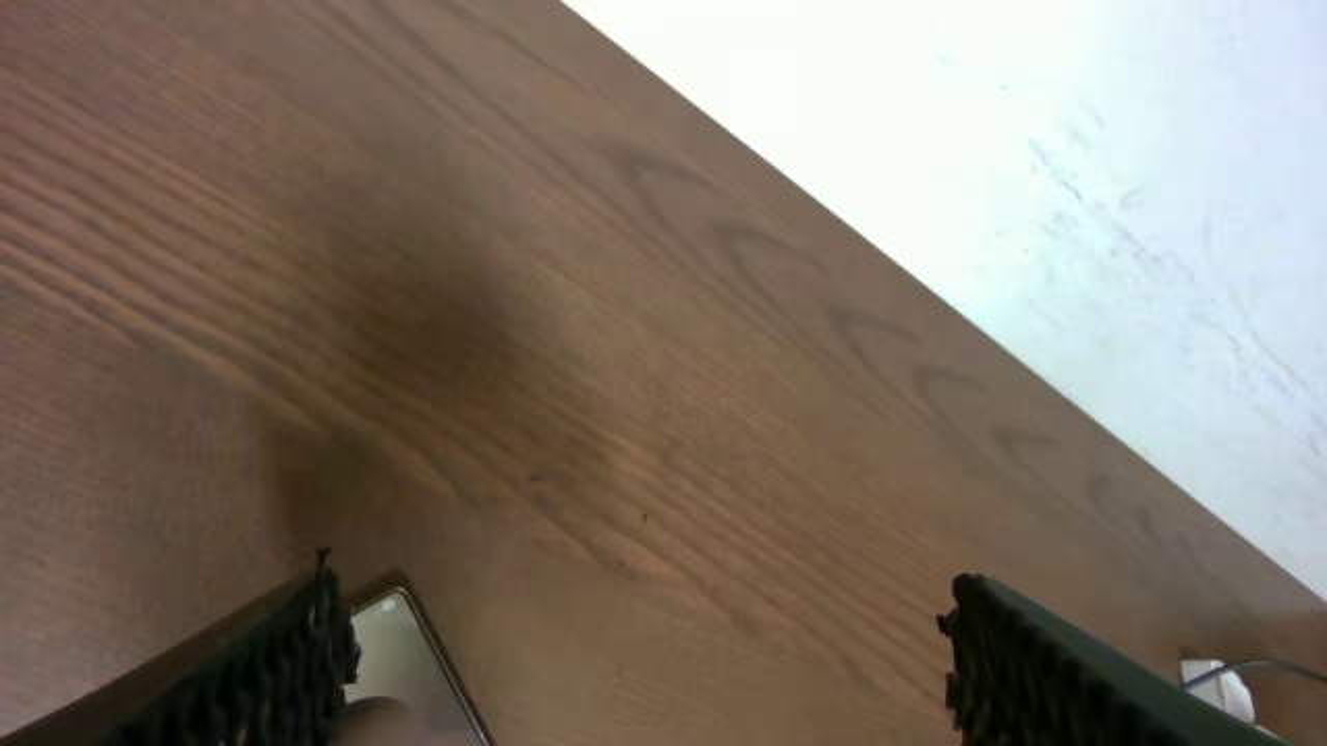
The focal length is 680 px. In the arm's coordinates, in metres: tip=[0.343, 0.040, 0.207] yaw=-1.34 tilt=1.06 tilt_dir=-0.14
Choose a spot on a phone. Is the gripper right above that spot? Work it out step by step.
Phone: pixel (407, 697)
Going straight down, the gripper lands at: (352, 685)
Error right in the image ≈ 0.020 m
Error up in the image ≈ -0.004 m
Image right, in the arm's axes = (cos(yaw), sin(yaw)) = (cos(-1.34), sin(-1.34)) = (0.229, -0.973)
Image up, in the arm's axes = (-sin(yaw), cos(yaw)) = (0.973, 0.229)
Move = error right × image right + error up × image up = 0.020 × (0.229, -0.973) + (-0.004) × (0.973, 0.229) = (0.001, -0.020) m
Target = tip + move = (0.343, 0.040) + (0.001, -0.020) = (0.344, 0.020) m
Length of the move = √(0.001² + (-0.020)²) = 0.02002 m
Lined up (within 0.02 m)? 0.02002 ≥ 0.02, so no
